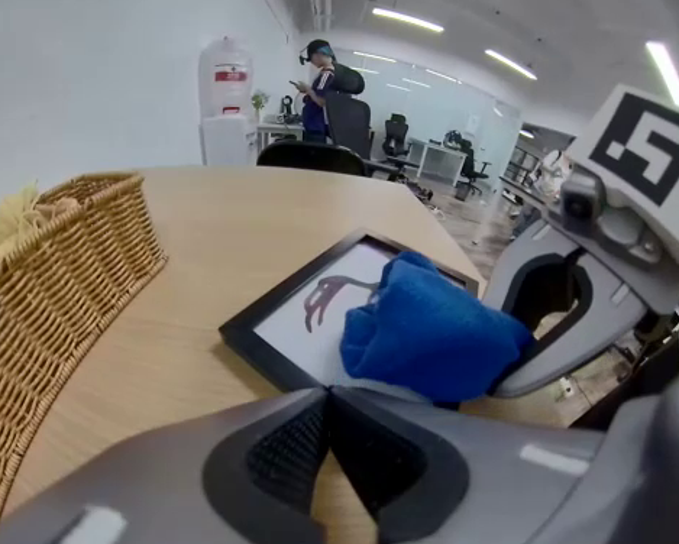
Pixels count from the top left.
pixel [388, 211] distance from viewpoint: 36 cm
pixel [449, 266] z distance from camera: 26 cm
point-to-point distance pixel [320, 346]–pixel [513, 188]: 262 cm
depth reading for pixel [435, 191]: 322 cm
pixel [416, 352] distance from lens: 10 cm
